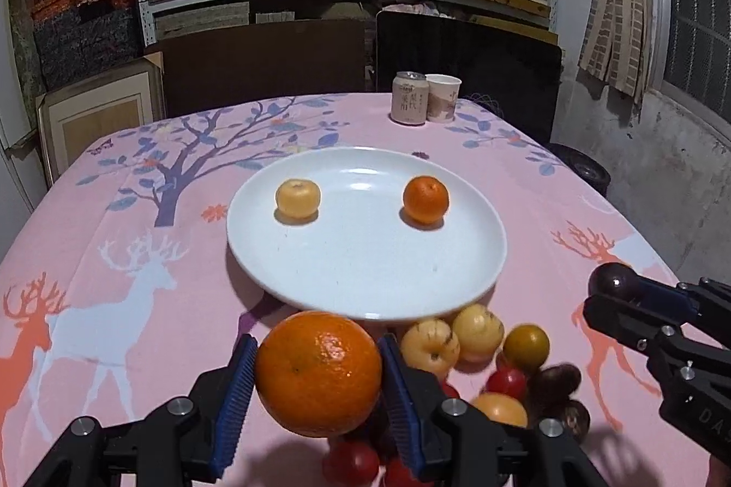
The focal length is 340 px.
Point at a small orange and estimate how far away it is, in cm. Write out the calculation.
Pixel: (426, 200)
Edges: (426, 175), (426, 224)
Span in the image = 224 - 175 = 49 px
True span ≈ 4.7 cm
Distance from the camera = focal length · true span / span in the image = 340 · 4.7 / 49 = 32.6 cm
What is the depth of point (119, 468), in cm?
5.9
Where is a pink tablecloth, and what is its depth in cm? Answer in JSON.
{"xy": [103, 240], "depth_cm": 32.0}
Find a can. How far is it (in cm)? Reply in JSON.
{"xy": [409, 98], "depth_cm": 50.6}
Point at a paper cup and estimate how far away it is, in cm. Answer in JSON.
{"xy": [442, 96], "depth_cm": 51.6}
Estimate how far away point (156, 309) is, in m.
0.256
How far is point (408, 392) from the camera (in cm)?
8.1
